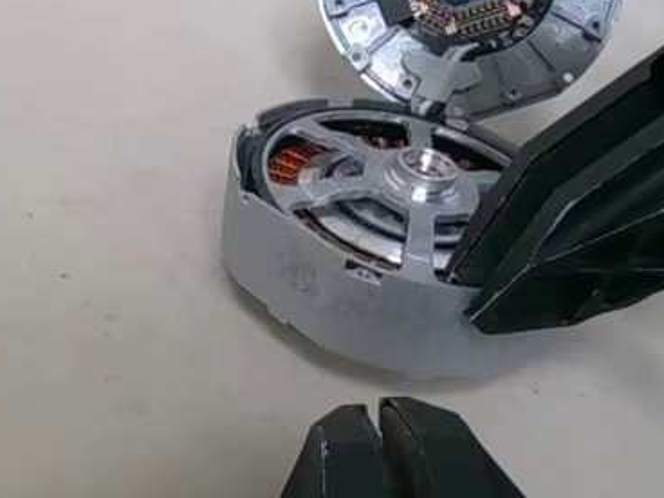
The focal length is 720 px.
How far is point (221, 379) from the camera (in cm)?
14.8
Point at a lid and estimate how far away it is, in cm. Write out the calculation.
Location: (470, 13)
Endpoints: (323, 13), (617, 13)
Span in the image = 617 - 323 = 294 px
Actual span: about 7.4 cm
Depth = focal length * actual span / span in the image = 720 * 7.4 / 294 = 18.1 cm
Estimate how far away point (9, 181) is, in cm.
16.9
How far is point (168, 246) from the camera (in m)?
0.169
